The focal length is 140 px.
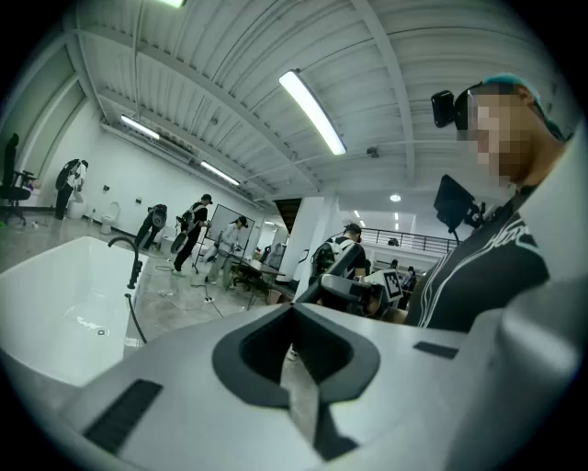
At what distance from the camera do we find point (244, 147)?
2.444 m

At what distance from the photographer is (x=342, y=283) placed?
0.708 feet

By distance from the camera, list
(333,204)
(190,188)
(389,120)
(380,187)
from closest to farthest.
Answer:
1. (389,120)
2. (380,187)
3. (333,204)
4. (190,188)

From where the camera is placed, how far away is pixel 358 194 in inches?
100.17

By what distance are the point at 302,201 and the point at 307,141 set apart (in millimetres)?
1701

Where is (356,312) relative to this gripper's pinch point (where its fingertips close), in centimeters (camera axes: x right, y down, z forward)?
(11.2, 8.6, 11.2)

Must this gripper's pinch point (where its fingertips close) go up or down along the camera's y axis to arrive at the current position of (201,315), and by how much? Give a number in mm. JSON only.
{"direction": "down", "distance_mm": 892}

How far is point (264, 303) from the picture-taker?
2501 millimetres

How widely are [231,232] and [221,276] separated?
4.626ft

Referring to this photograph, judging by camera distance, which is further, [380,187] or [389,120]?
[380,187]

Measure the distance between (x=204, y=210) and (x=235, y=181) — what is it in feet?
5.057

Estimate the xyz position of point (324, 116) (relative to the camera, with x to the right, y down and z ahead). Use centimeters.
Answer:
(33.7, -122.2, 112.9)

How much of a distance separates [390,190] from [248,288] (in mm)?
3383

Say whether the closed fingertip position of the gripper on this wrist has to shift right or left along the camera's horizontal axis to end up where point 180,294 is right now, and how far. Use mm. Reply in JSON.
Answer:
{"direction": "left", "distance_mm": 1555}

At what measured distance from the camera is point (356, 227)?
131.7 cm

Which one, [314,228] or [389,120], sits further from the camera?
[314,228]

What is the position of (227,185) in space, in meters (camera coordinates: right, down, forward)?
(-2.120, -1.693, 4.192)

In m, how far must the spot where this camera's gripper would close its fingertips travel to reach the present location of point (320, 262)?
1.099

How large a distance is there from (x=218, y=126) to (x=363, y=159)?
2579 mm

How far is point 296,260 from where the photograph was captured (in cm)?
329.9

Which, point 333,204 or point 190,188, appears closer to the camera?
point 333,204

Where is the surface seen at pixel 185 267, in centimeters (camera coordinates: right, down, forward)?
(-237.6, 68.6, 261.8)

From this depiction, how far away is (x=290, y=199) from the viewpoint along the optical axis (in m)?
3.914

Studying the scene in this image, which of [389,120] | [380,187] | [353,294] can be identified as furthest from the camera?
[380,187]

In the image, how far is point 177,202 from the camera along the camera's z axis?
3276 millimetres

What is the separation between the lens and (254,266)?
2.075 meters

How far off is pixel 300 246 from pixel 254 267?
150.9 centimetres
